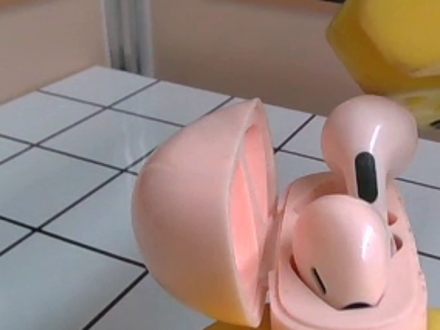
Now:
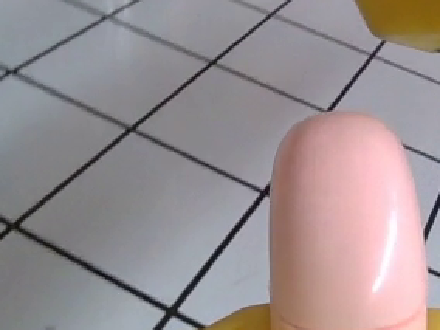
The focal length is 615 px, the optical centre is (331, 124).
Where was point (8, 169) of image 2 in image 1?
[34, 319]
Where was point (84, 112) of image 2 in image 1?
[105, 258]
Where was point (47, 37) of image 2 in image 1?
[69, 195]
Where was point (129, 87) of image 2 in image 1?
hidden
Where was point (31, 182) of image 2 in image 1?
[56, 328]
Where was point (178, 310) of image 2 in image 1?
out of view
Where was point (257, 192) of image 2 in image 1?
hidden
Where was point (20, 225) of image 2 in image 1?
out of view
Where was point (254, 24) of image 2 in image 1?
hidden
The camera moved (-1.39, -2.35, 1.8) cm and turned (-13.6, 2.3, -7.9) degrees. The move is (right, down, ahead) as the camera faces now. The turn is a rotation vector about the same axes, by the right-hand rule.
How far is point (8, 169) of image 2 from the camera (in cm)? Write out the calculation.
Match in image 1: (34, 319)
Lens distortion: small
Corrected for the turn = (34, 319) rotated by (13.6, -2.3, 7.9) degrees = (1, 127)
Parallax in y = 127 - 169 = -42 px
Pixels from centre = 127 - 124 = 3 px
Depth = (focal length · move down - pixels from centre · move ahead) / parallax = (615 · (-2.35) - 3 · 1.8) / (-42) = (-1445.25 - 5.4) / (-42) = -1450.65 / (-42) = 34.5 cm
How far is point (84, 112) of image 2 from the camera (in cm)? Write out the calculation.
Match in image 1: (105, 258)
Lens distortion: small
Corrected for the turn = (105, 258) rotated by (13.6, -2.3, 7.9) degrees = (74, 78)
Parallax in y = 78 - 112 = -34 px
Pixels from centre = 78 - 124 = -46 px
Depth = (focal length · move down - pixels from centre · move ahead) / parallax = (615 · (-2.35) - (-46) · 1.8) / (-34) = (-1445.25 - (-82.8)) / (-34) = -1362.45 / (-34) = 40.1 cm
